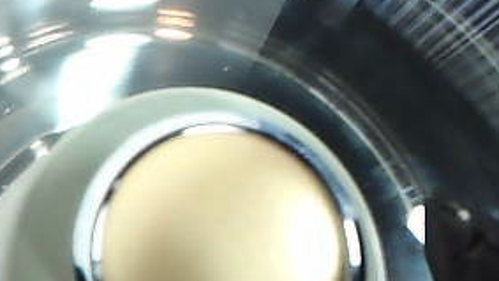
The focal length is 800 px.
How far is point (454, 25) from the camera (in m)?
0.228
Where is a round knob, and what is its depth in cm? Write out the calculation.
Location: (223, 251)
Opposite edges: (101, 258), (346, 258)
Size in pixels = 346 − 101 = 245 px
True size ≈ 3.9 cm
Depth = focal length × true size ÷ size in pixels = 800 × 3.9 ÷ 245 = 12.7 cm
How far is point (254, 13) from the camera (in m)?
0.258
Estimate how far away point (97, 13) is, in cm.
25.0
